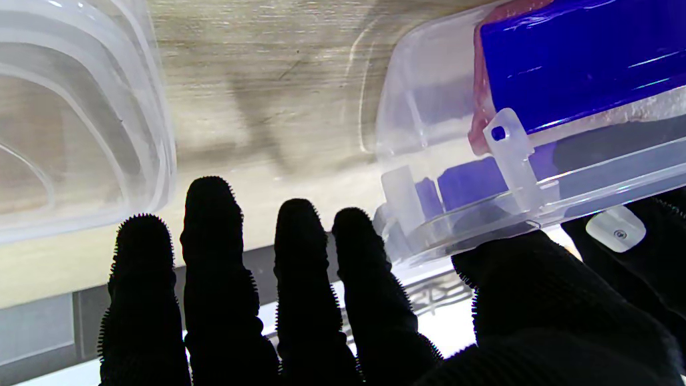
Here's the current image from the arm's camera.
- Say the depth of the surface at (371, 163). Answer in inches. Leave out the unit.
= 9.5
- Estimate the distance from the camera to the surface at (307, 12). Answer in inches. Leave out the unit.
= 3.8
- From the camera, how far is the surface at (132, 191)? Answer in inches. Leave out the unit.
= 6.8
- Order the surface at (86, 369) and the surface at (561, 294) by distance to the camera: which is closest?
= surface at (561, 294)
